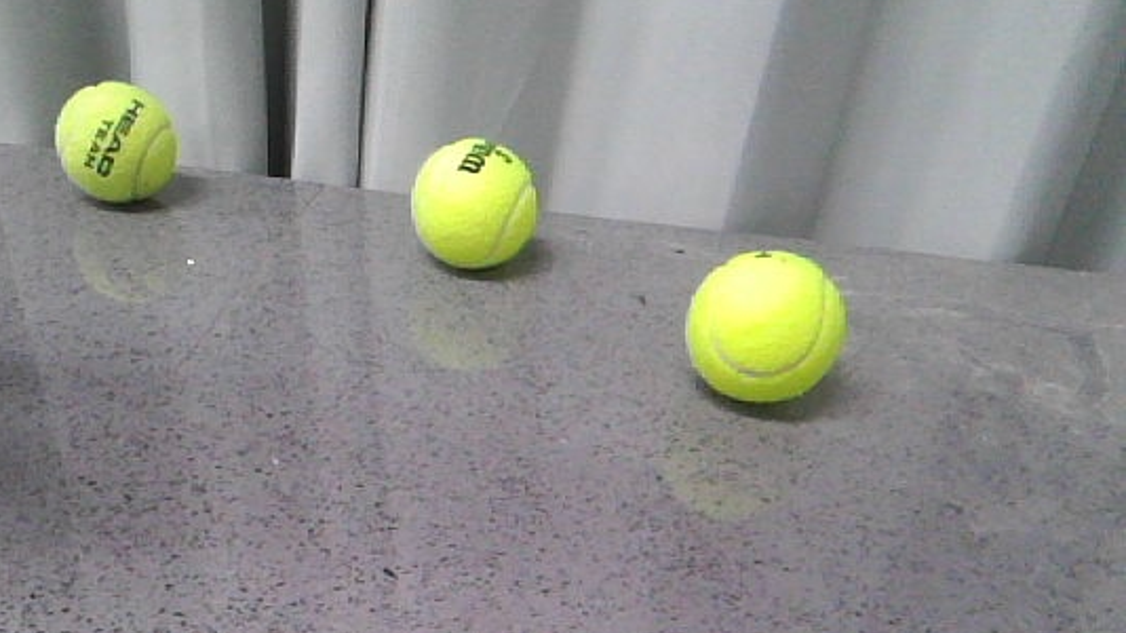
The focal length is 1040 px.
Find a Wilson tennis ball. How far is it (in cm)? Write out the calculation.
Location: (477, 205)
Edges: (474, 138), (474, 269)
Size in the image = 269 - 138 = 131 px
Real size ≈ 6.7 cm
Distance from the camera = focal length * real size / size in the image = 1040 * 6.7 / 131 = 53.2 cm
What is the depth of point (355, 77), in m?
0.64
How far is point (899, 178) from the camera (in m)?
0.64
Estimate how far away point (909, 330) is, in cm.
55.2
